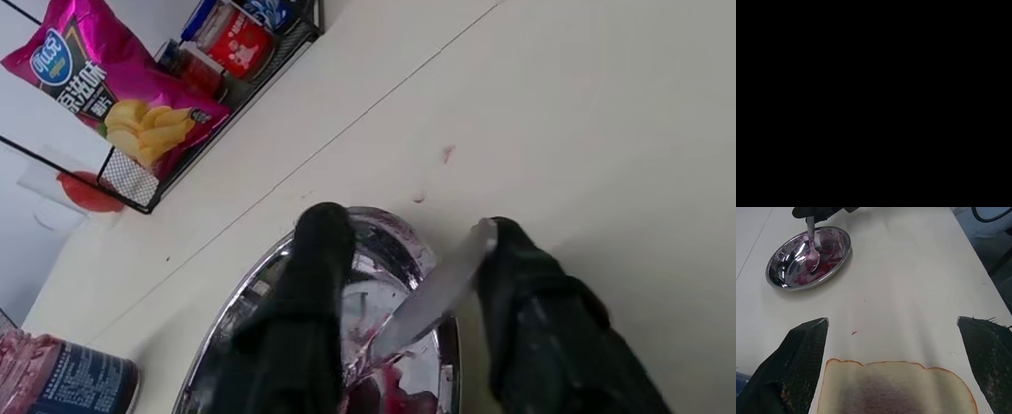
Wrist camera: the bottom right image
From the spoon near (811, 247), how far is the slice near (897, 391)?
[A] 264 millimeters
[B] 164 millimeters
A

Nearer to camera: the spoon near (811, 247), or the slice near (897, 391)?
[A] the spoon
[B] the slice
B

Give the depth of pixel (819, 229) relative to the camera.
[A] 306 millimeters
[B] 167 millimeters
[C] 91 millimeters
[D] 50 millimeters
A

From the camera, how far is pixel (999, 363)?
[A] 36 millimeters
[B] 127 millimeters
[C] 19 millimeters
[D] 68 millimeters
D

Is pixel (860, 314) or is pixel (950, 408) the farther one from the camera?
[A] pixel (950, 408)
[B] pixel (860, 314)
B

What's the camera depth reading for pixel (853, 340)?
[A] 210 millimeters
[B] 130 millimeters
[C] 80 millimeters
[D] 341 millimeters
A

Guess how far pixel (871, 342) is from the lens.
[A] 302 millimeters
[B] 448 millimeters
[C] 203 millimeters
C

